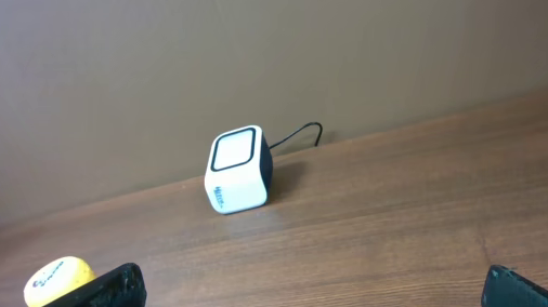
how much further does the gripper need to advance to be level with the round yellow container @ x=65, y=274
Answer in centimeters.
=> About 18.4 cm
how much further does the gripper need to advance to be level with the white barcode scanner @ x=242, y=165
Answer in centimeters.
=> About 38.3 cm
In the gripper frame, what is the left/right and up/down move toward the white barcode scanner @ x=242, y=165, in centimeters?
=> 10.7 cm to the left, 15.8 cm down
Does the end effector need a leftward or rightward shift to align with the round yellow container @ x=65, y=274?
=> Left
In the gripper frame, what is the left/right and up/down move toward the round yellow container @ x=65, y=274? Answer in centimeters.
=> 24.2 cm to the left, 17.7 cm down
